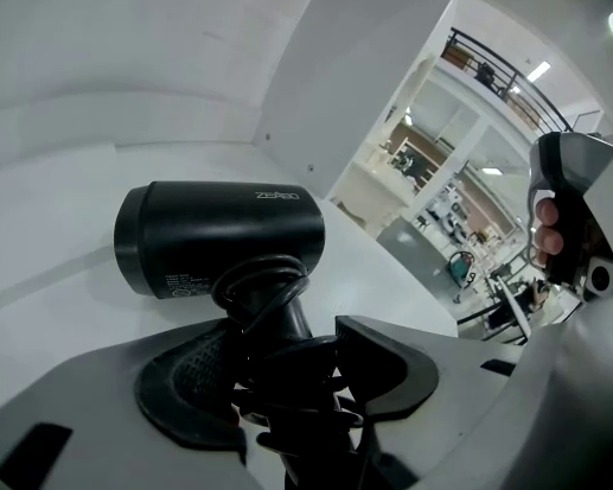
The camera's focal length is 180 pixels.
**Quick one: depth of the surface at x=416, y=306? Tell me briefly.**
Roughly 26.9 centimeters.

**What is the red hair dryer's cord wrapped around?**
The hair dryer is black, not red, and its cord is wrapped around its handle.

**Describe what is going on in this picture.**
A gripper with two grey jaws and black pads is around the handle of a black hair dryer, which has a cord wound around it. The dryer is in front of white surfaces, and a busy room with a railing on an upper level shows at the right. Part of a hand holding a device is also visible at the right edge.

**What's the distance between the black hair dryer located at x=223, y=240 and the surface at x=347, y=239? Tell me briefly.**
roughly 23.3 centimeters

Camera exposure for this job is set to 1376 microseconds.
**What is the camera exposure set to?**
1376 microseconds

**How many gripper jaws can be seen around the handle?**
Two

**What is the distance between the camera and the black hair dryer located at x=223, y=240? Tell me briefly.**
That's 9.3 centimeters.

